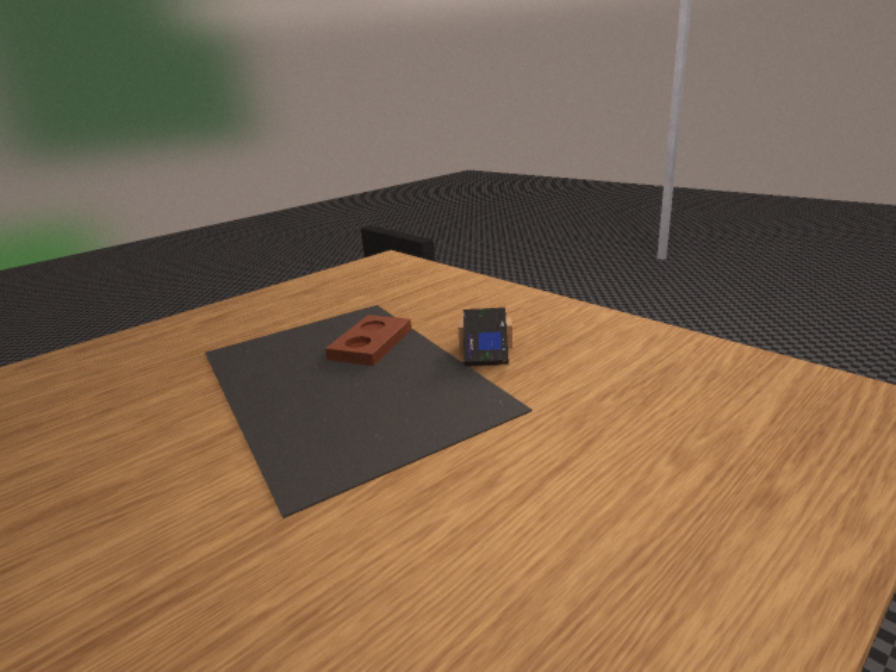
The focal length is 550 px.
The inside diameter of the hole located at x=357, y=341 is 3.9cm.
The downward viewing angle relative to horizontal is 25 deg.
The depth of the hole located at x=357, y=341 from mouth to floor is 1.0cm.
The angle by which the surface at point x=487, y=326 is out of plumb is 53 deg.
